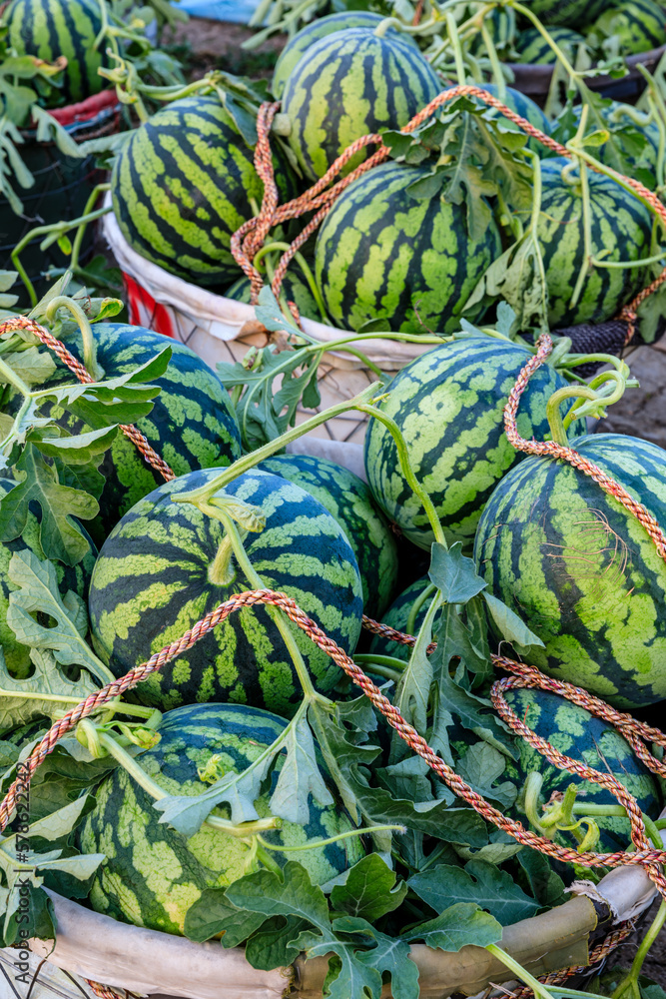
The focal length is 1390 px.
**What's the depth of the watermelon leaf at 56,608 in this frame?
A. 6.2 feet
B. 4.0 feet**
B.

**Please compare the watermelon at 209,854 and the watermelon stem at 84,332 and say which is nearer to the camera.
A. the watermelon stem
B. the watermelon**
B.

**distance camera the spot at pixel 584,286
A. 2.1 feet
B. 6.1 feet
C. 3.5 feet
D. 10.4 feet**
B.

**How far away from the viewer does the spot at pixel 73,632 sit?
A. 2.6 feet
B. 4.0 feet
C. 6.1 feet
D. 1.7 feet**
B.

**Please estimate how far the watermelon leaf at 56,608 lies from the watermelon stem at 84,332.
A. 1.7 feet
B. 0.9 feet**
B.

